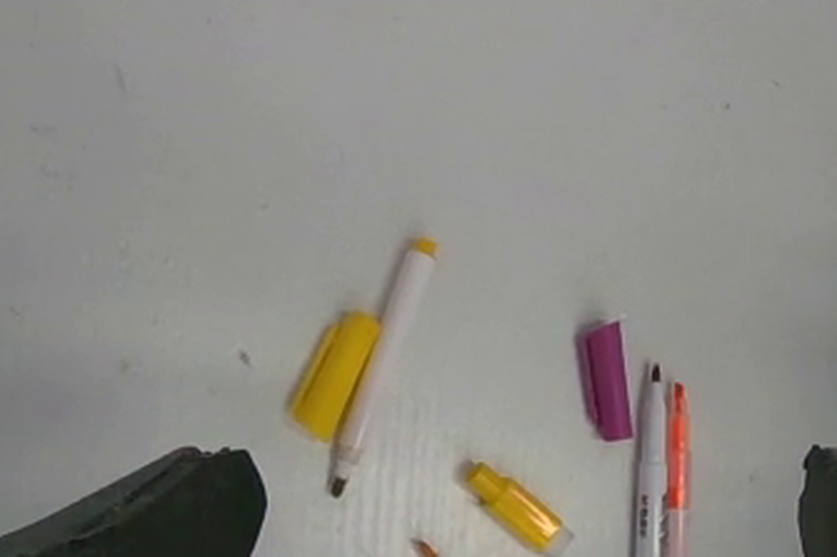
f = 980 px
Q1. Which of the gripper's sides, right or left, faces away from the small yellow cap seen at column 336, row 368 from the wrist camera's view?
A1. right

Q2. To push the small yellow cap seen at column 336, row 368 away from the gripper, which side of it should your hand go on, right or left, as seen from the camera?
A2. right

